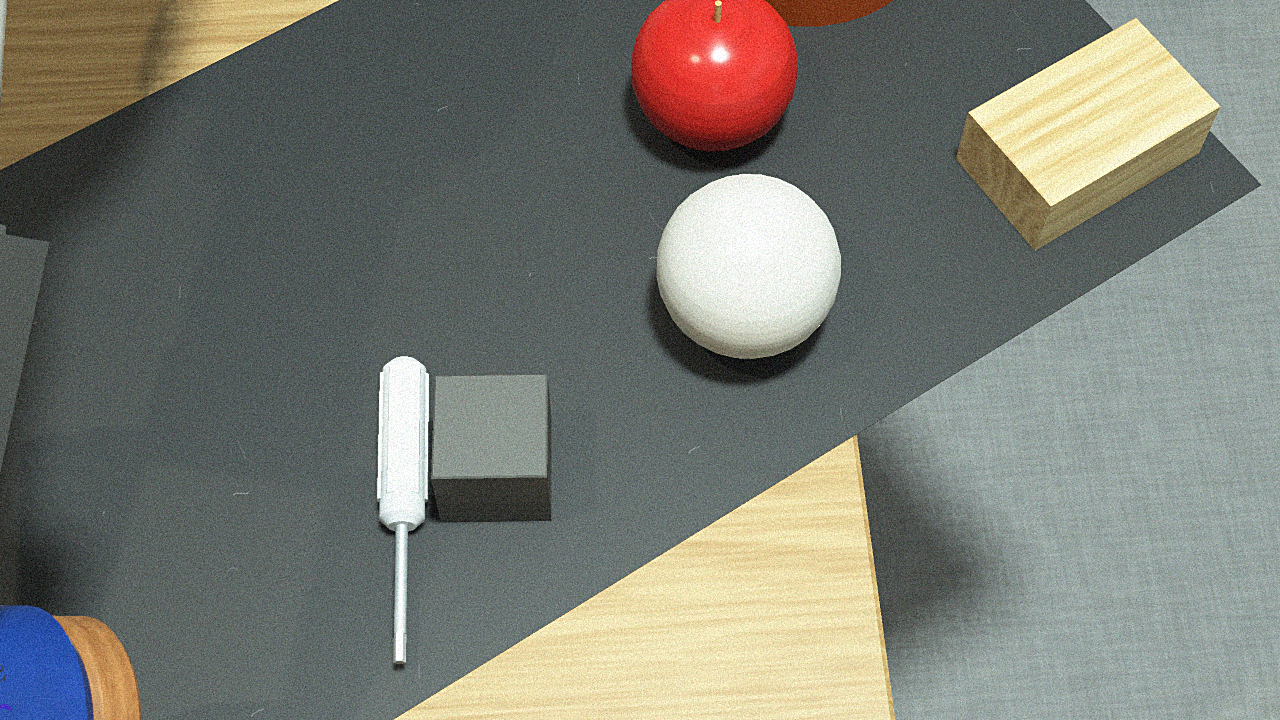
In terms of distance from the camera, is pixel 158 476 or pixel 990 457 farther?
pixel 990 457

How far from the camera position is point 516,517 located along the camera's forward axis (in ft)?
2.241

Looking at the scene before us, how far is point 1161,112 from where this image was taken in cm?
72.9

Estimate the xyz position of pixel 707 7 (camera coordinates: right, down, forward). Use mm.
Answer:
(25, -132, 720)

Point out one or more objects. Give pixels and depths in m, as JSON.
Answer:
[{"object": "block", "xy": [1085, 132], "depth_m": 0.725}]

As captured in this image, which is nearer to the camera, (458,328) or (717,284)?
(717,284)

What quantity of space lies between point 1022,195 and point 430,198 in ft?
0.744

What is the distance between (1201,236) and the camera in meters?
1.474

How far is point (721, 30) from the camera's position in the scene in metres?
0.714

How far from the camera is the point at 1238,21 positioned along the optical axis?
1568 mm

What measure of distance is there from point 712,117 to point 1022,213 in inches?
4.88

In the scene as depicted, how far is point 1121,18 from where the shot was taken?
5.149ft

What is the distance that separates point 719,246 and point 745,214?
15 mm

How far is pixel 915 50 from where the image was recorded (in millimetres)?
783

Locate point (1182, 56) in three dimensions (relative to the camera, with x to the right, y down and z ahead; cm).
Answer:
(43.7, -24.4, 155.2)

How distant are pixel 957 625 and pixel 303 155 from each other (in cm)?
71.9

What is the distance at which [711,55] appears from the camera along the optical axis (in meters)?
0.712
